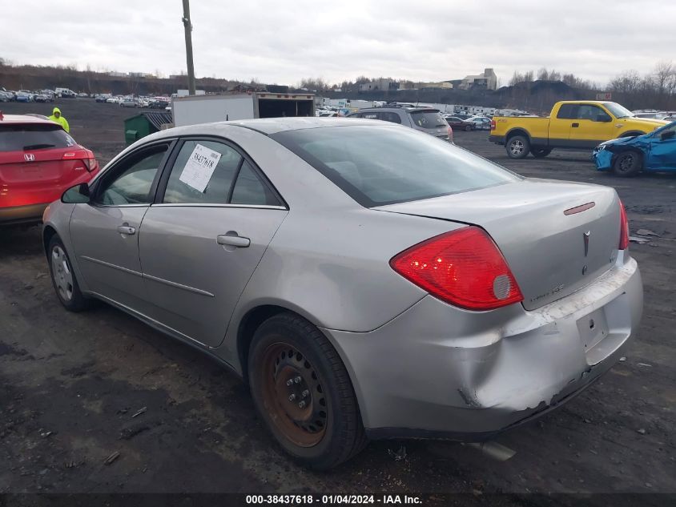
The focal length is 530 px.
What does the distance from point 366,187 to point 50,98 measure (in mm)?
82776

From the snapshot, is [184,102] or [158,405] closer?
[158,405]

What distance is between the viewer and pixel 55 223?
14.5ft

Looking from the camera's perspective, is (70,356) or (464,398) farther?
(70,356)

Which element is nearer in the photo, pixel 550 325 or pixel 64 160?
pixel 550 325

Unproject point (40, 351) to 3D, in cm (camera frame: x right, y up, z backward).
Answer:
(-219, -72, -389)

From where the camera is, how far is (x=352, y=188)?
2.46m

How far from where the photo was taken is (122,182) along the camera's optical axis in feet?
12.3

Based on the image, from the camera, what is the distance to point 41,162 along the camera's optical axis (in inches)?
253

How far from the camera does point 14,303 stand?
4896 millimetres

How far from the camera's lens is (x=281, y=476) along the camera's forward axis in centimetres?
249

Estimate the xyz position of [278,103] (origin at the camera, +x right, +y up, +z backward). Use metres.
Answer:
(-1.80, 4.53, -15.94)

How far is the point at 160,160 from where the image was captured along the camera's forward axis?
3411 mm

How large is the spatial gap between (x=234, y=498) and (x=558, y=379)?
1490 mm

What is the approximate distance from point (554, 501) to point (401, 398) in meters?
0.87

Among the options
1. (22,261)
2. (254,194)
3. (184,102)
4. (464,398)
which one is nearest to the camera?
(464,398)

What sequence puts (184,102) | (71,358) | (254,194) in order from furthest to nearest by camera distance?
(184,102), (71,358), (254,194)

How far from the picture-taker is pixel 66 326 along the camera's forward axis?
4327 mm

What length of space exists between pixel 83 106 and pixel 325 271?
7010 centimetres

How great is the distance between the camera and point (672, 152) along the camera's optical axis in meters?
12.6

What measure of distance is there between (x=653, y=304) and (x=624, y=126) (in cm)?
1342

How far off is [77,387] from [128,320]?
1.10 meters

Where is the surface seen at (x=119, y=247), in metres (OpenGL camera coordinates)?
(-1.47, 0.04, -3.55)
